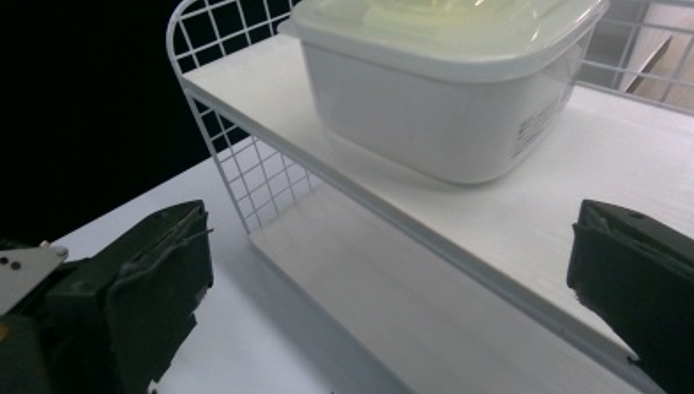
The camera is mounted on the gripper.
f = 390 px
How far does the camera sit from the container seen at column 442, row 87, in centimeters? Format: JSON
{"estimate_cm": 13.8}
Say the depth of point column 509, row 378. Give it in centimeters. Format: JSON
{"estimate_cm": 28.4}
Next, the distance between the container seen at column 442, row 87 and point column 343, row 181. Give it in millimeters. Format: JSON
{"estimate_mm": 73}
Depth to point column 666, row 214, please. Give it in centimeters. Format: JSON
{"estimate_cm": 14.9}
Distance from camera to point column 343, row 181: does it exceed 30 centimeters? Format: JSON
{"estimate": false}
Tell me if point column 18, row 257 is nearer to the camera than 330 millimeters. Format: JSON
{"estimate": true}
